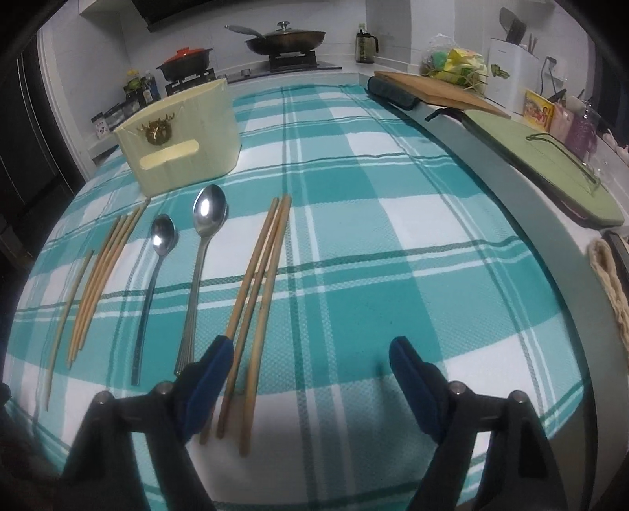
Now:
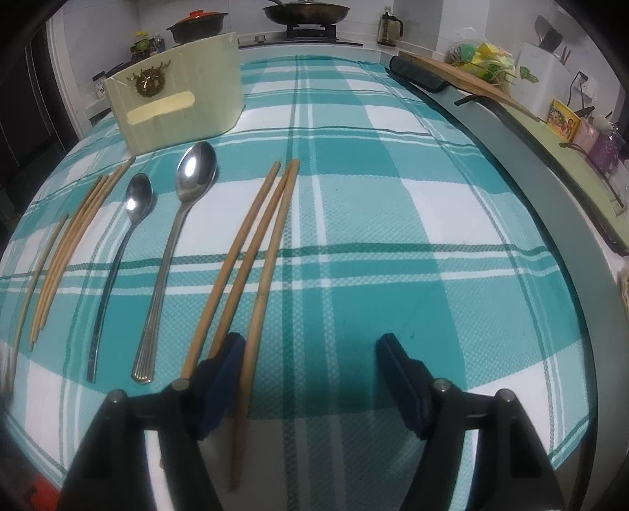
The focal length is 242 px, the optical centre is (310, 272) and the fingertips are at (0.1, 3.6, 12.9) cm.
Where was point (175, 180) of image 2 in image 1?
[192, 219]
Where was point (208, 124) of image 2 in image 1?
[212, 167]
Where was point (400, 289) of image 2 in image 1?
[380, 288]
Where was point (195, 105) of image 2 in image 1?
[199, 151]
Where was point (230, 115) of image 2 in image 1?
[231, 157]
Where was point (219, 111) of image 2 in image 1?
[220, 155]
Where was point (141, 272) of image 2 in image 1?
[175, 295]
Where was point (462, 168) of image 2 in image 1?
[434, 180]
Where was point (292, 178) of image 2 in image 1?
[288, 210]
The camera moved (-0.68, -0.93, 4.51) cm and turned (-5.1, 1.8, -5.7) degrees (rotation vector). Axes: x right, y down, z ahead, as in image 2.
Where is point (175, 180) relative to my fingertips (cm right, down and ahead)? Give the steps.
In image 1: (192, 219)
Lens distortion: too large to triangulate
Depth ≈ 17.6 cm
Right of the camera ≈ -11.7 cm
Down from the camera ≈ -8.0 cm
Offset = (right, down, depth) - fingertips = (-11.7, -8.0, 17.6) - (0.1, 3.6, 12.9) = (-11.8, -11.6, 4.7) cm
Would the fingertips close on that exact spot? no
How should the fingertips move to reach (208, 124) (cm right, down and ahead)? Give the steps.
In image 1: (212, 167)
Lens distortion: too large to triangulate
Depth ≈ 22.0 cm
Right of the camera ≈ -11.6 cm
Down from the camera ≈ -16.8 cm
Offset = (right, down, depth) - fingertips = (-11.6, -16.8, 22.0) - (0.1, 3.6, 12.9) = (-11.7, -20.4, 9.1) cm
Would the fingertips close on that exact spot? no
